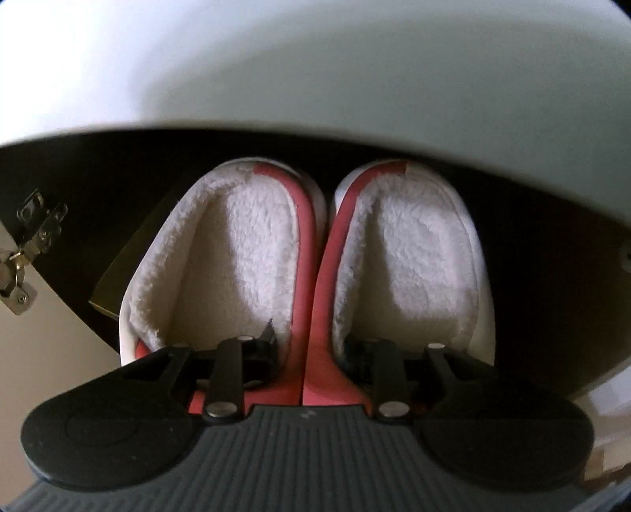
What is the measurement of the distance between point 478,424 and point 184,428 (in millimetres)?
62

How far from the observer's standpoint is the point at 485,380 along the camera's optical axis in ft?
0.21

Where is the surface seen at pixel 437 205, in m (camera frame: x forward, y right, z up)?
(0.145, 0.068, 0.027)

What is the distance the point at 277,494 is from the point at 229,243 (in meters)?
0.13

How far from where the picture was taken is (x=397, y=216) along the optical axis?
0.15 metres

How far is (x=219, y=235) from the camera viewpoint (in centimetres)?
15.2

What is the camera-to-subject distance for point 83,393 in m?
0.05

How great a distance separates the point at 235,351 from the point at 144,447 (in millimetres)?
47

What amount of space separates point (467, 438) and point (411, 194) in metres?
0.13

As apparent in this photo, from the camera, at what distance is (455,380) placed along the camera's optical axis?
0.218 ft

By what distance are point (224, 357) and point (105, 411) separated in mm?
41

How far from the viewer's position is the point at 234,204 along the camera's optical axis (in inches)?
6.10

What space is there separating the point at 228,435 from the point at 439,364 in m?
0.06

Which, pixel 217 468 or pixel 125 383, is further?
pixel 125 383

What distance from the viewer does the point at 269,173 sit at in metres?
0.15

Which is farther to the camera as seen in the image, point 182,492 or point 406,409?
point 406,409

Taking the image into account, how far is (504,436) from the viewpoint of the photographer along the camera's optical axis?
0.04 meters

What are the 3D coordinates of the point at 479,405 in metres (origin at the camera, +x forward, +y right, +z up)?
(0.054, 0.040, -0.035)

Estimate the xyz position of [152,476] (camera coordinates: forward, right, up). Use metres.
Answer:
(0.035, -0.027, -0.039)

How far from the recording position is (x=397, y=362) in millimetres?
80
